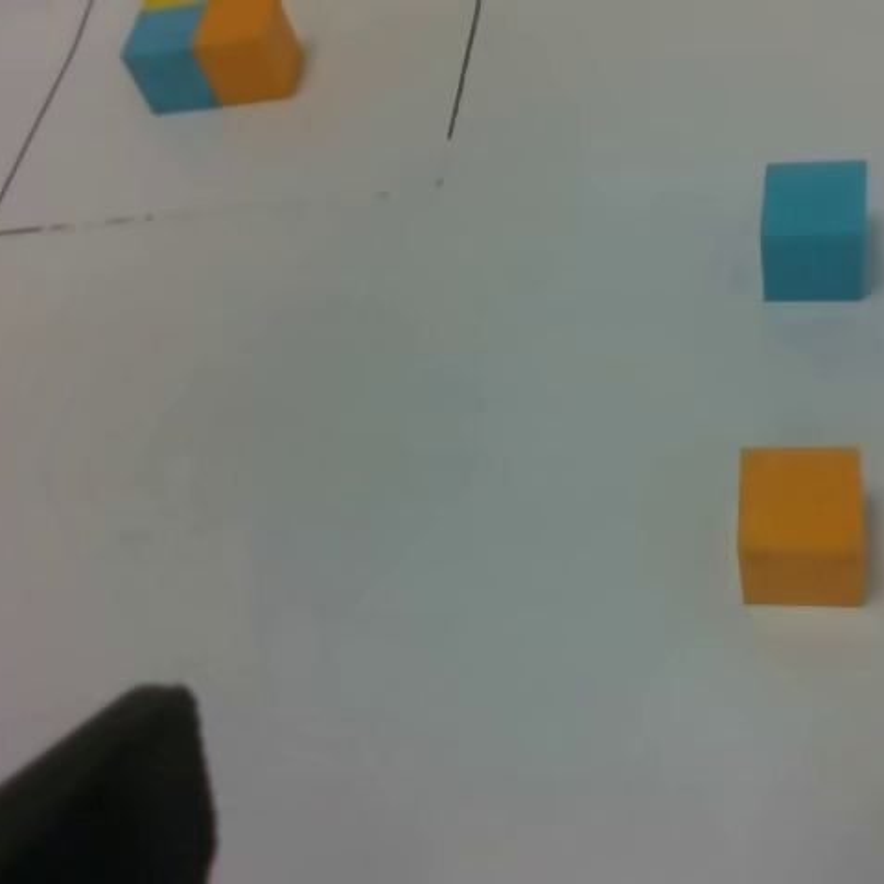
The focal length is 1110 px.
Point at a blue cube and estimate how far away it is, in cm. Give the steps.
Pixel: (814, 225)
Edges: (814, 162), (814, 301)
Apparent span = 301 - 162 = 139 px
Real span: about 5.5 cm
Distance from the camera = focal length * real span / apparent span = 1110 * 5.5 / 139 = 43.9 cm
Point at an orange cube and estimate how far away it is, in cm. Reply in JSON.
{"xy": [798, 525], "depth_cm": 36.0}
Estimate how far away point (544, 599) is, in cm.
40.1
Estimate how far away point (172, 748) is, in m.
0.110
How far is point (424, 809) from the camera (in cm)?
36.1
